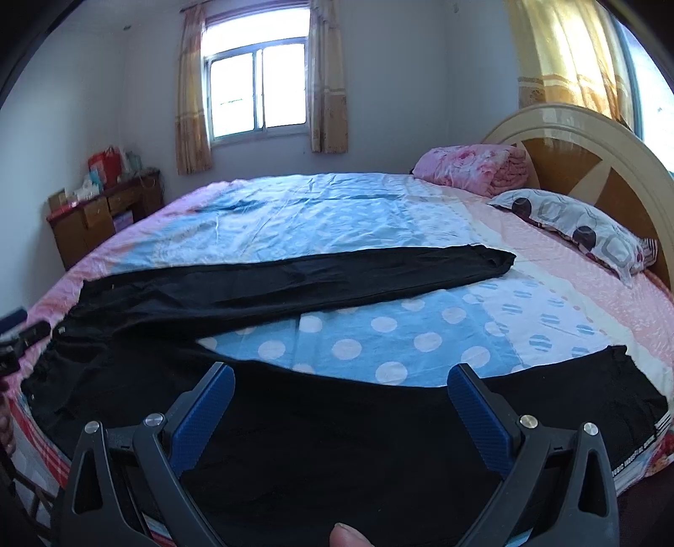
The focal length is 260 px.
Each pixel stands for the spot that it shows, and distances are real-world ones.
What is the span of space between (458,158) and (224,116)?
7.046 ft

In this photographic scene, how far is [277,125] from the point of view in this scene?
1997mm

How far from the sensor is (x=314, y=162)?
6.938ft

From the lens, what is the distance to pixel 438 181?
113.7cm

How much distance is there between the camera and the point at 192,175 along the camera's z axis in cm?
206.0

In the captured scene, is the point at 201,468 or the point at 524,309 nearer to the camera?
the point at 201,468

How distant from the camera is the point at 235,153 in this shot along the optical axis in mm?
2024

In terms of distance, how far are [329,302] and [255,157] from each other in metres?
2.247

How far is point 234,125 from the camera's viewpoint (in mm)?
1958

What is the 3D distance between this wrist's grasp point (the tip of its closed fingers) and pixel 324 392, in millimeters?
100

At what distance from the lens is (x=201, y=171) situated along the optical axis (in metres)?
2.057

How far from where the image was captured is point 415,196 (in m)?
0.839

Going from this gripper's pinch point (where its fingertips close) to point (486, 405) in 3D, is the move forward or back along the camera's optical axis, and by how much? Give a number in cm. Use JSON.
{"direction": "back", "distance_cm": 5.5}

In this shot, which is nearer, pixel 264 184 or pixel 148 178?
pixel 264 184

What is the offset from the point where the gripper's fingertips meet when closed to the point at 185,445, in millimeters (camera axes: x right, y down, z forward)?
(-51, 14, -68)

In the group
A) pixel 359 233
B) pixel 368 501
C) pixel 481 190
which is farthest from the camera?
pixel 481 190

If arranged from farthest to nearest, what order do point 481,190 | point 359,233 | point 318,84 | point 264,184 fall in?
1. point 318,84
2. point 264,184
3. point 481,190
4. point 359,233

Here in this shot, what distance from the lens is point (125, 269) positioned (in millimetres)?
463

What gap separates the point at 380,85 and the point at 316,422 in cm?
247.5

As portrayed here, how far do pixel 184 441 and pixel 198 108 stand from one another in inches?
104.91

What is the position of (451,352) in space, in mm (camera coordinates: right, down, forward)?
(119, 67, 251)

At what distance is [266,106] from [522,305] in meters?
2.528

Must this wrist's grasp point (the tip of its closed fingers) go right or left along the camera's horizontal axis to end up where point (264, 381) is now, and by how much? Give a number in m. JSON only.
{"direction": "left", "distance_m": 0.071}

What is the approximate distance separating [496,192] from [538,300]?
34.78 inches

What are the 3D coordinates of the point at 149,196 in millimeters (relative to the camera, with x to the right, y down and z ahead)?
(-1831, -902, 1880)

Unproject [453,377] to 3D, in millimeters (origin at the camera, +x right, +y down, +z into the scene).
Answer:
(51, 40, 105)
